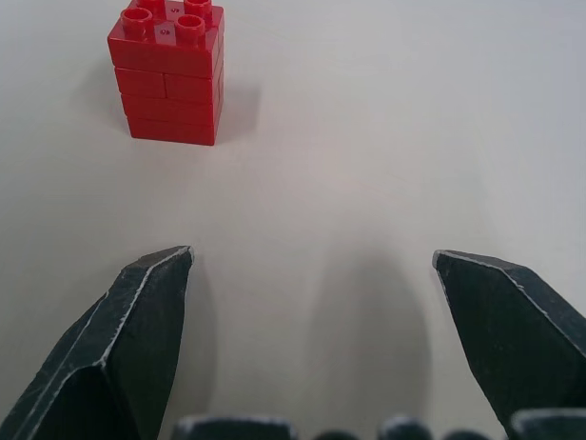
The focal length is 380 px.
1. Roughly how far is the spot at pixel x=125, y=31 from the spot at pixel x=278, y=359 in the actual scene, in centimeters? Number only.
10.4
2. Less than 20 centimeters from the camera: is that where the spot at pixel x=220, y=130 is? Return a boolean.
true
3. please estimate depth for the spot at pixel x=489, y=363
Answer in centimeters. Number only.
7.7
